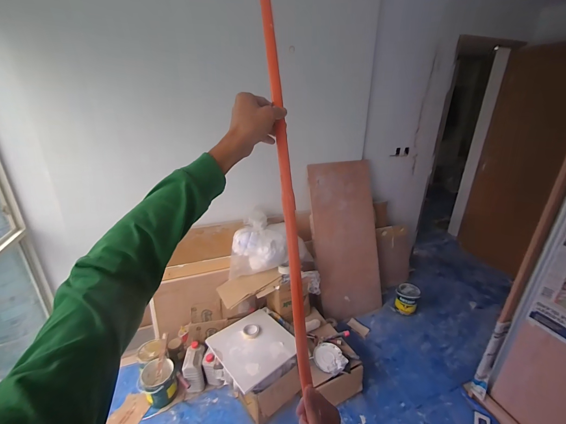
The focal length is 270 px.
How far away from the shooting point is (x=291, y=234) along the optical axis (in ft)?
1.550

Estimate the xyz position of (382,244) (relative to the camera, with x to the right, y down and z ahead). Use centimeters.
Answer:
(90.1, 29.3, 242.7)

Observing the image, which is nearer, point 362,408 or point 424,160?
point 362,408

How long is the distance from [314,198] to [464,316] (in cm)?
149.6

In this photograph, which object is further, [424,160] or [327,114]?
[424,160]

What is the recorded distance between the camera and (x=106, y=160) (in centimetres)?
167.3

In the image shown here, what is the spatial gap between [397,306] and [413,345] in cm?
36.7

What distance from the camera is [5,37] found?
4.514ft

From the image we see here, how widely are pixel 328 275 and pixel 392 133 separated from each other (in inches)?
54.26

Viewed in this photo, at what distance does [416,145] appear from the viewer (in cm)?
244.1

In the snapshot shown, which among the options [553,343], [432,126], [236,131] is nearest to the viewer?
[236,131]

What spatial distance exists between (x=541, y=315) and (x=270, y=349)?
1.321 meters

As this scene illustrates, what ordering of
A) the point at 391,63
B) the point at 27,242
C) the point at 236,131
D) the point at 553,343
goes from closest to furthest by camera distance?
1. the point at 236,131
2. the point at 553,343
3. the point at 27,242
4. the point at 391,63

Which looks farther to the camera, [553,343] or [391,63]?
[391,63]

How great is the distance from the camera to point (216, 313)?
194.1 cm

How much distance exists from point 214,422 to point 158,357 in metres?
0.484

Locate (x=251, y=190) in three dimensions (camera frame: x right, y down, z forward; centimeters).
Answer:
(-21.7, -15.0, 188.0)

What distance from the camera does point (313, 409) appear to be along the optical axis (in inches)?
17.36

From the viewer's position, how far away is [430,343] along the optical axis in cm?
188.6

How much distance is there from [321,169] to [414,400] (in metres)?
1.578

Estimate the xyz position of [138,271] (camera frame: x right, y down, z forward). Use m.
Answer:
(-0.174, 0.073, 0.325)

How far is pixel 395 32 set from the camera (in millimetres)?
2034

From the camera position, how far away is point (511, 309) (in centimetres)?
134.0
